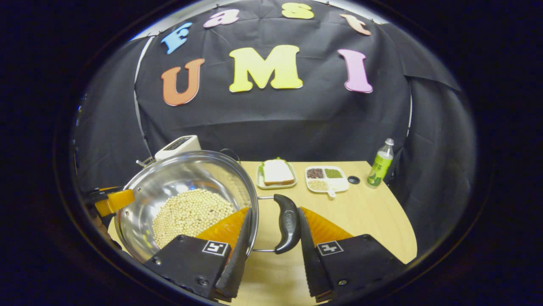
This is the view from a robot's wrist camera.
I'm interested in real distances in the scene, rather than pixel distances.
**Tell me how far it is between point (171,188) and point (233,100). Reply in plain English.**
The distance is about 55.4 centimetres.

**Tell me how far it is between point (207,204) and point (305,76). Reply in plain English.**
The distance is about 68.2 centimetres.

**Tell me how far it is between point (248,108) and point (359,181). Reply in plain English.**
The distance is about 62.1 centimetres.

**From this vantage point, how far off is point (248,108)? Reply in plain English.**
Approximately 62.6 centimetres.

**Estimate the distance from the camera to point (305,76). Reply in plain English.**
Depth: 53.8 centimetres.

**If I'm looking through this camera, how far away is point (207,204)? Reply in plain English.**
It's roughly 19.7 centimetres from the lens.

